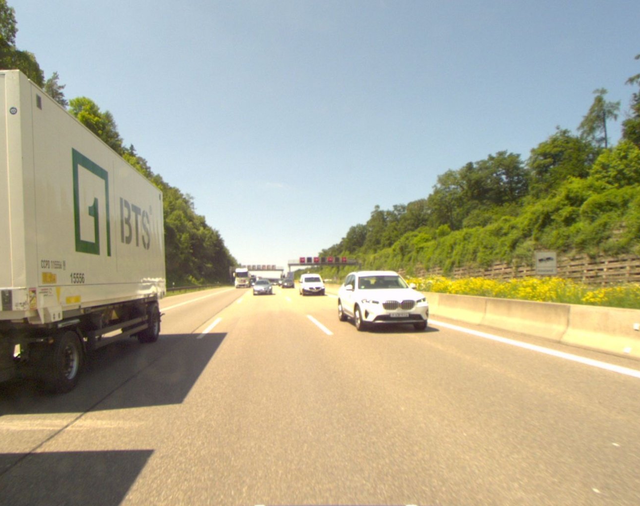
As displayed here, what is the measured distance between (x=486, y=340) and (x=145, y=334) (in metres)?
8.27

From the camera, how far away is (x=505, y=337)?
39.1 feet

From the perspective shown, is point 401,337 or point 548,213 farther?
point 548,213

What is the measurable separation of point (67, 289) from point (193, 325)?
10058 mm

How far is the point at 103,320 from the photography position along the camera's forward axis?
856cm

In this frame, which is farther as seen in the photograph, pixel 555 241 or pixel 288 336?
pixel 555 241

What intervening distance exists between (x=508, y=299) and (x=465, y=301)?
169 centimetres

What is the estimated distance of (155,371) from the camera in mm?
7837

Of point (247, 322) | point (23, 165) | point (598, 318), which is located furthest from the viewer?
point (247, 322)

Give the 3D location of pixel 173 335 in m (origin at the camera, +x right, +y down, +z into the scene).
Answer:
(-4.51, 2.49, 12.95)

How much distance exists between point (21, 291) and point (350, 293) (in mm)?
10632

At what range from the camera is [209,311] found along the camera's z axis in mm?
22031

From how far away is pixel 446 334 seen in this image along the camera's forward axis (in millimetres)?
12606

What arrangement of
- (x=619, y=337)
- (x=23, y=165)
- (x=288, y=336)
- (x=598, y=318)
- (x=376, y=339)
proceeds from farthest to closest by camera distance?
(x=288, y=336)
(x=376, y=339)
(x=598, y=318)
(x=619, y=337)
(x=23, y=165)

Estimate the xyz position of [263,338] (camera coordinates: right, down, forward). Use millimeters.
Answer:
(-1621, 2339, 11985)

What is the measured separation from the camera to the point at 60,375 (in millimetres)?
5618

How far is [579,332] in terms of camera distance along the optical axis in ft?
31.7

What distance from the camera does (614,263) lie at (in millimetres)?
41637

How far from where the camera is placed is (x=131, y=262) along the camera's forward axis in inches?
350

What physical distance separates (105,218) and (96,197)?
525 millimetres

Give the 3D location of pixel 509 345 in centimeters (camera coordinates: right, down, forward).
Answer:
(408, 209, 1052)

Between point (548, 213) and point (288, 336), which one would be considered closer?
point (288, 336)

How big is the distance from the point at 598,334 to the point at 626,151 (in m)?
51.9
